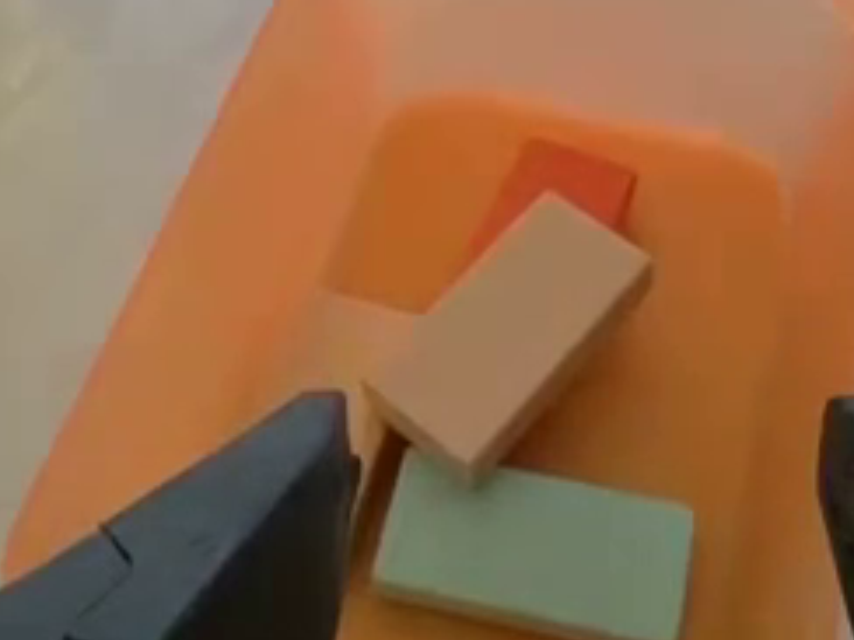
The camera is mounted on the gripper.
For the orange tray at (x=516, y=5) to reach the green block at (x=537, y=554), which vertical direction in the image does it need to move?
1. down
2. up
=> 1.
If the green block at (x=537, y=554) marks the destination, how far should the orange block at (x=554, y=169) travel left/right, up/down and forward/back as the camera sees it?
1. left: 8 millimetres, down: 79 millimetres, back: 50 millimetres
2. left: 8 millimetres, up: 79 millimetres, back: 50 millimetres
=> 1.
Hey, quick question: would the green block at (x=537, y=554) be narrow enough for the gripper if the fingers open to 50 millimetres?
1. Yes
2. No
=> 1.
